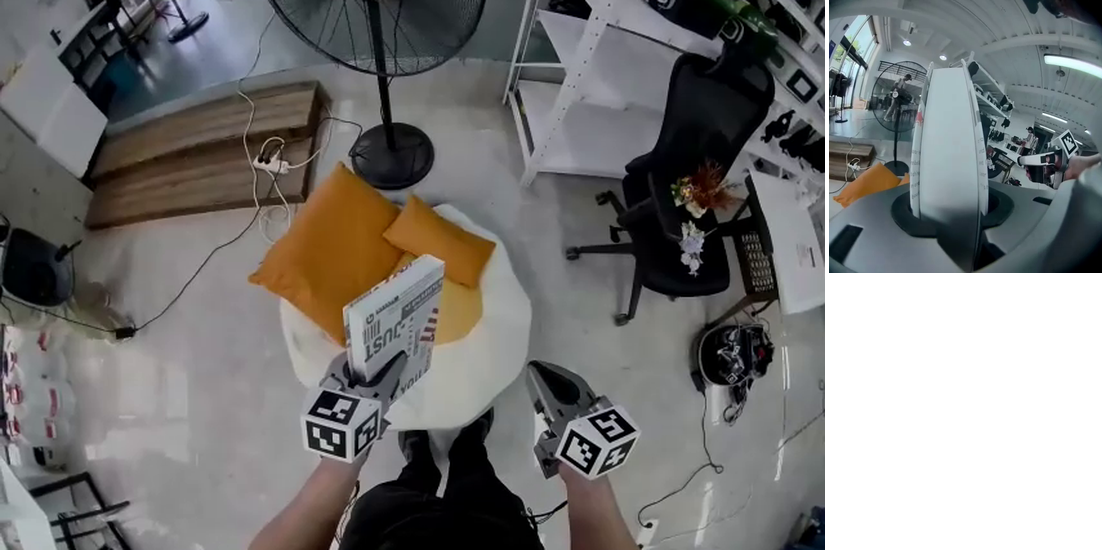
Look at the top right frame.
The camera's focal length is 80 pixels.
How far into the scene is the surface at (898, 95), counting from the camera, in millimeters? Maybe 593 millimeters.
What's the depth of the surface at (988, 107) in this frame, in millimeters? 1736 millimeters, roughly.
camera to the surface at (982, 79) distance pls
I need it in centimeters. Maybe 137.9 centimeters.
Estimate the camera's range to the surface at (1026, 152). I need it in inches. I'd say 114.3 inches.
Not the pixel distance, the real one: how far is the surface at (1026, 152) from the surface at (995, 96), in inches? The distance is about 99.5 inches.
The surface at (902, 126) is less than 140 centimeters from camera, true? Yes
